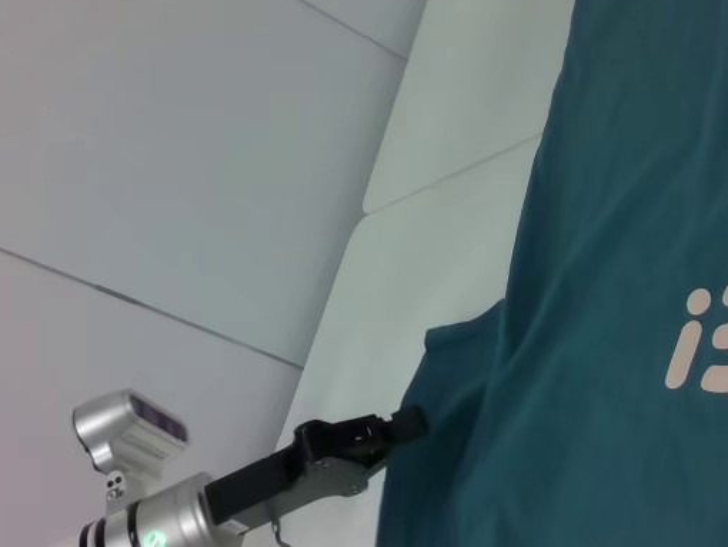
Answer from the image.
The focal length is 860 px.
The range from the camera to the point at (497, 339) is 22.4 inches.
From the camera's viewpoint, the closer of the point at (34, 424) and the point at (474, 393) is the point at (474, 393).
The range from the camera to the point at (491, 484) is 20.0 inches.
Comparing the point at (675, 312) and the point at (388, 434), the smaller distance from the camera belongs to the point at (675, 312).
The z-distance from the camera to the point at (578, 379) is 18.8 inches.
